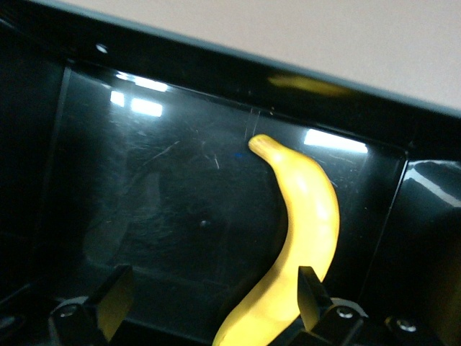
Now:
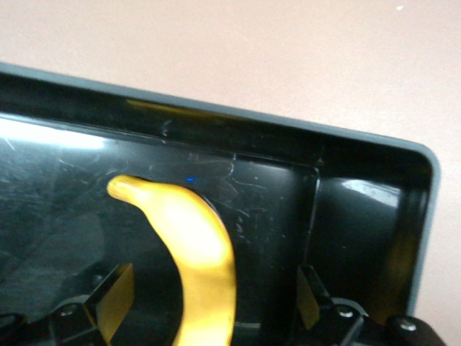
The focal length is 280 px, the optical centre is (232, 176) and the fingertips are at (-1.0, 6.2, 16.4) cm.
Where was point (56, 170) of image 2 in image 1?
[181, 129]
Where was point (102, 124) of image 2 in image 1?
[226, 94]
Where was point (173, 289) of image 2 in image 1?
[254, 241]
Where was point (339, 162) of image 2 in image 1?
[439, 145]
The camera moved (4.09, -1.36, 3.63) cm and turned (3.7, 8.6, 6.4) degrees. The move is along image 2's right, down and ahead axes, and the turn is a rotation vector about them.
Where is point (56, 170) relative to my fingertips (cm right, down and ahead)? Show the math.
Match in image 1: (181, 129)
Lens distortion: small
With the camera's turn undone = (181, 129) rotated by (-3.7, -8.6, -6.4) degrees = (133, 154)
Shift in x = 133 - 56 = 77 px
Pixels from centre = 133 - 232 = -99 px
Depth = (focal length × move right - pixels from centre × move ahead) / shift = (280 × 4.09 - (-99) × 3.63) / 77 = (1145.2 - (-359.37)) / 77 = 1504.57 / 77 = 19.5 cm
Right of the camera ≈ -12.4 cm
Down from the camera ≈ -0.4 cm
Offset = (right, down, depth) - fingertips = (-12.4, -0.4, 19.5) - (-1.0, 6.2, 16.4) = (-11.4, -6.6, 3.1) cm
Between the fingers? no
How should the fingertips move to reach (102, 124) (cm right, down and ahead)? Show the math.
Match in image 1: (226, 94)
Lens distortion: small
With the camera's turn undone = (226, 94) rotated by (-3.7, -8.6, -6.4) degrees = (176, 116)
Shift in x = 176 - 102 = 74 px
Pixels from centre = 176 - 232 = -56 px
Depth = (focal length × move right - pixels from centre × move ahead) / shift = (280 × 4.09 - (-56) × 3.63) / 74 = (1145.2 - (-203.28)) / 74 = 1348.48 / 74 = 18.2 cm
Right of the camera = (x - centre x) × depth / focal length = (102 - 232) × 18.2 / 280 = -8.4 cm
Down from the camera = (y - centre y) × depth / focal length = (124 - 176) × 18.2 / 280 = -3.4 cm
Offset = (right, down, depth) - fingertips = (-8.4, -3.4, 18.2) - (-1.0, 6.2, 16.4) = (-7.4, -9.6, 1.8) cm
Between the fingers? no
